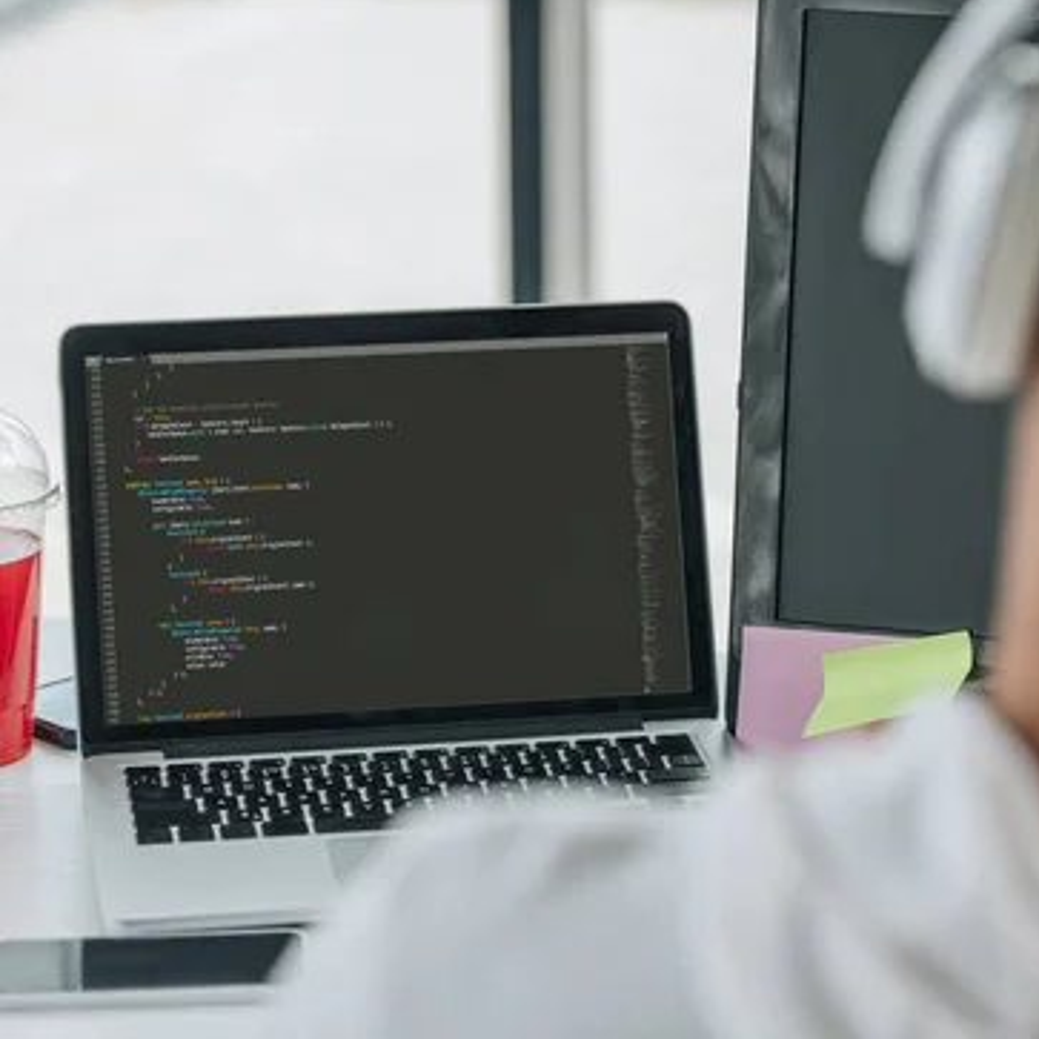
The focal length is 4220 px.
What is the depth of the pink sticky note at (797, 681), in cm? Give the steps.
Endpoints: (741, 638), (900, 638)
Actual size ≈ 7.5 cm
Size in pixels = 900 − 741 = 159 px
Depth = focal length × actual size / size in pixels = 4220 × 7.5 / 159 = 199.1 cm
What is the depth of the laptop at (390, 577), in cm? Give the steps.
Endpoints: (74, 614), (710, 614)
Actual size ≈ 29.6 cm
Size in pixels = 710 − 74 = 636 px
Depth = focal length × actual size / size in pixels = 4220 × 29.6 / 636 = 196.4 cm
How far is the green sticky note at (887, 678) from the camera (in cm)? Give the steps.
Endpoints: (803, 735), (969, 633)
Actual size ≈ 9.0 cm
Size in pixels = √((969 − 803)² + (735 − 633)²) = 195 px
Depth = focal length × actual size / size in pixels = 4220 × 9.0 / 195 = 194.8 cm
